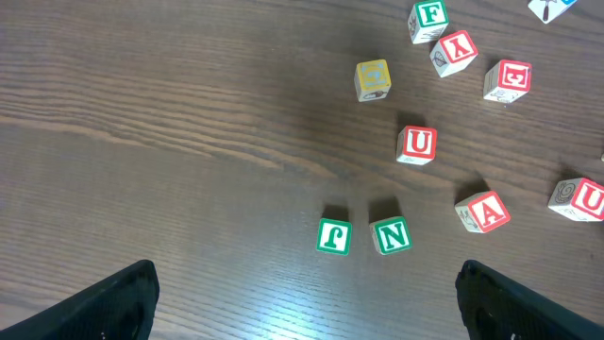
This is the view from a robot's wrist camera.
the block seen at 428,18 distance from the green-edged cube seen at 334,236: 24.5 centimeters
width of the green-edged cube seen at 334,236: 3.1 centimeters
